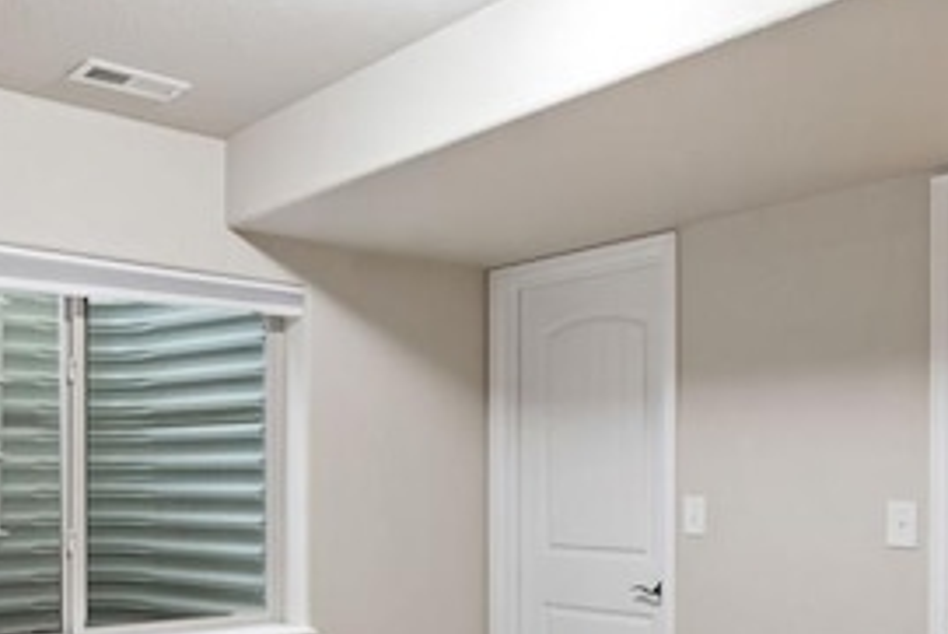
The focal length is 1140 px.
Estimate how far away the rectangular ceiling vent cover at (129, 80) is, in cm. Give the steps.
Endpoints: (74, 67), (184, 94)
True span ≈ 30.3 cm
Span in pixels = sqrt((184 - 74)^2 + (94 - 67)^2) = 113 px
Distance = focal length * true span / span in pixels = 1140 * 30.3 / 113 = 305.7 cm
